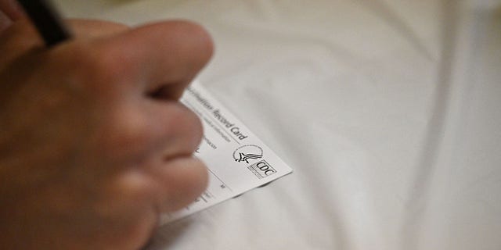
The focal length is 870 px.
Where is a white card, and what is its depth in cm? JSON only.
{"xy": [228, 154], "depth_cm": 37.8}
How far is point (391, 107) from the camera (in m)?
0.398
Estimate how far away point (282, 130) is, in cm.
39.0
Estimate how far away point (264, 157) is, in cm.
37.7
